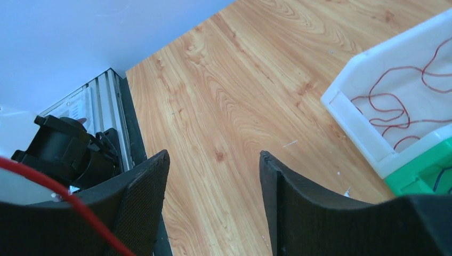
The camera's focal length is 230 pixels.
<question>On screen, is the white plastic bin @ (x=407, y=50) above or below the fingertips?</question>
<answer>above</answer>
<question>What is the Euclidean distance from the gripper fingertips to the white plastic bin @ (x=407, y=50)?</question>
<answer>26.6 cm</answer>
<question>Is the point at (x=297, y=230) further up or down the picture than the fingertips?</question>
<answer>down</answer>
